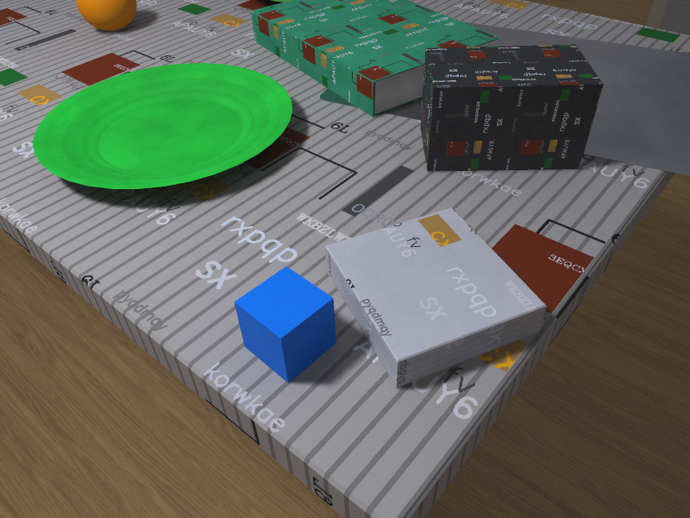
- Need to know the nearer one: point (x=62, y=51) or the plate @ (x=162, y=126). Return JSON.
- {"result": "plate @ (x=162, y=126)"}
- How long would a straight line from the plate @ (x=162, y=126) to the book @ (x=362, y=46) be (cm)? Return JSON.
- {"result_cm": 20.1}
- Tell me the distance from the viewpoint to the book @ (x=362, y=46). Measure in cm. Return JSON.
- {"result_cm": 54.2}
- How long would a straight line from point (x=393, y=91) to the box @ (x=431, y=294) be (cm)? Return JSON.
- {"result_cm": 25.8}
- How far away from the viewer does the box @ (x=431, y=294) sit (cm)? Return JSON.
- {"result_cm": 31.3}
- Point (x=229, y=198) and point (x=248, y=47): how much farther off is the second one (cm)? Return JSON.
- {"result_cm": 20.9}
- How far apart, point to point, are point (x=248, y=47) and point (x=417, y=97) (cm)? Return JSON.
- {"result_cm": 22.1}
